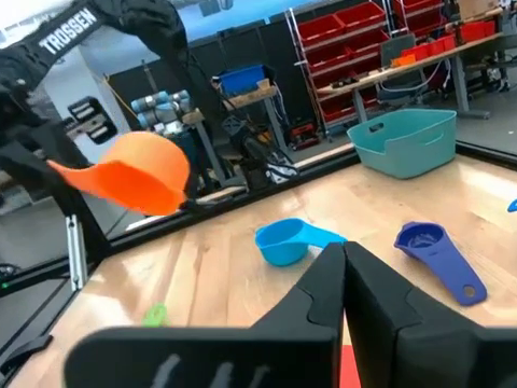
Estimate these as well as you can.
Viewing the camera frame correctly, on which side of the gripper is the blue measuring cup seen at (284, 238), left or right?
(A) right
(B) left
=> B
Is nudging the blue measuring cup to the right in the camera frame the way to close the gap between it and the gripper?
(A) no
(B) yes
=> B
